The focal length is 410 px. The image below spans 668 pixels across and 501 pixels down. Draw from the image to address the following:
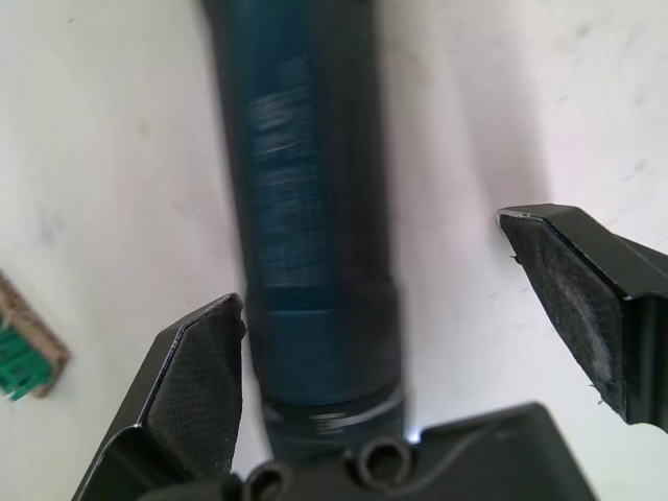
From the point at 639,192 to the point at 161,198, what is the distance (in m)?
0.12

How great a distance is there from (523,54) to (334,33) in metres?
0.05

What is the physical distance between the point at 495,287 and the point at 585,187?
1.28 inches

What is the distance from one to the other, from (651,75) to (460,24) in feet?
0.14

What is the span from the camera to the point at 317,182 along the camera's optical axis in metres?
0.08

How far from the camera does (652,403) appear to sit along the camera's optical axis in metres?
0.06

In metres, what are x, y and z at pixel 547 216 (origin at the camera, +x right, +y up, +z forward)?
(0.042, 0.006, 0.080)

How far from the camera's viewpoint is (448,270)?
0.11 meters

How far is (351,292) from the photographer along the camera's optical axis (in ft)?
0.27

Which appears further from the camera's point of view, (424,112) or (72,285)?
(72,285)

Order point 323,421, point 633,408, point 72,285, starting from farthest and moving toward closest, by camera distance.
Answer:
point 72,285
point 323,421
point 633,408

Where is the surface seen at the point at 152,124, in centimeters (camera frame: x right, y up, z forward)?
(-5.0, 3.3, 10.8)

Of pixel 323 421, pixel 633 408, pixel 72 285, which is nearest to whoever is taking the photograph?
pixel 633 408

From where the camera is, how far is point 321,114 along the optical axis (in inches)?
3.00

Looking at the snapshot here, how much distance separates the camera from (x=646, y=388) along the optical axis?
0.06 meters

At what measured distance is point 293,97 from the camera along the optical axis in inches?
2.89

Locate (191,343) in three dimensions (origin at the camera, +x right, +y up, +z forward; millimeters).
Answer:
(-29, -19, 80)

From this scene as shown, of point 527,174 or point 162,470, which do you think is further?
point 527,174

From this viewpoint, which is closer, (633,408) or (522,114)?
(633,408)

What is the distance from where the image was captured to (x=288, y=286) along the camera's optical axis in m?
0.08

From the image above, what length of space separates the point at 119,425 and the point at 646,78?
0.13 metres

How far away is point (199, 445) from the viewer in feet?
0.24

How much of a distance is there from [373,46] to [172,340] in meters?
0.07
